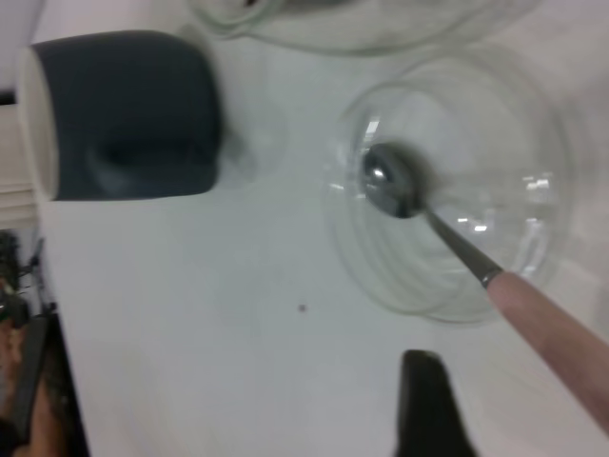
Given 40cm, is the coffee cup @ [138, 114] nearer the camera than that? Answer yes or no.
Yes.
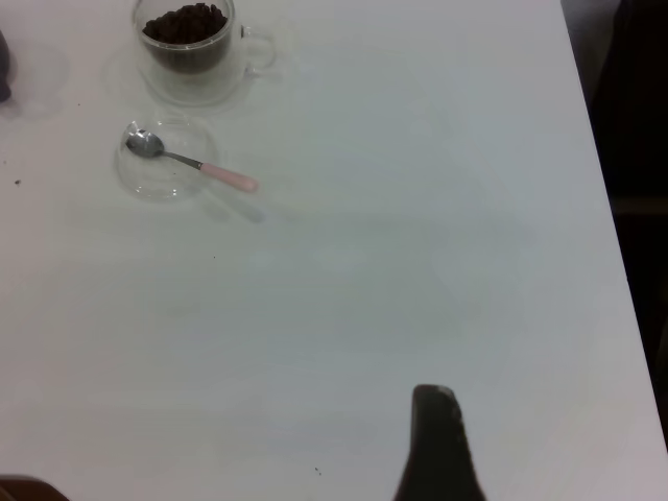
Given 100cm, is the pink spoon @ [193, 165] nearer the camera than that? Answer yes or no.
Yes.
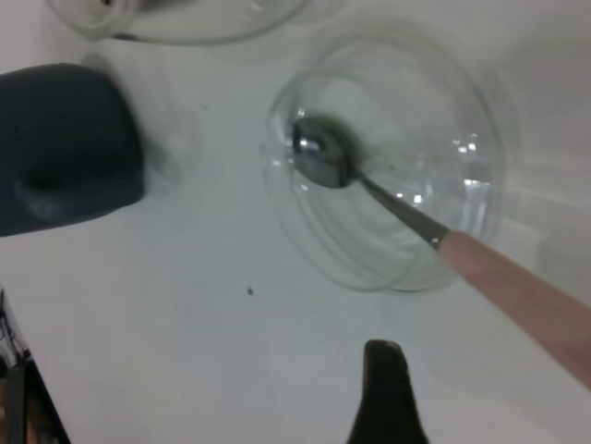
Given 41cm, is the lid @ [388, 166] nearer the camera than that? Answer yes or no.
Yes.
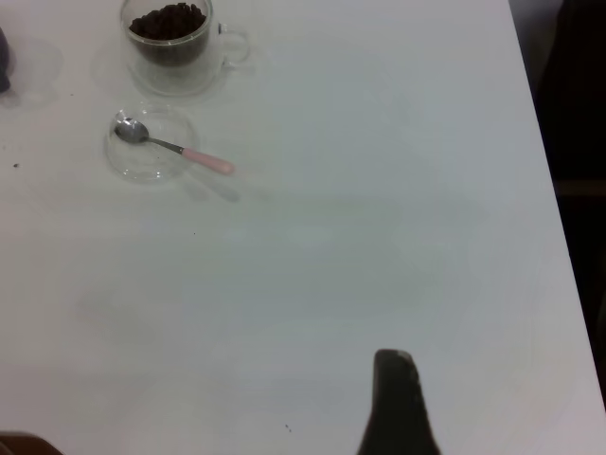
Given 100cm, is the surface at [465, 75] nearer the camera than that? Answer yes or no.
Yes.
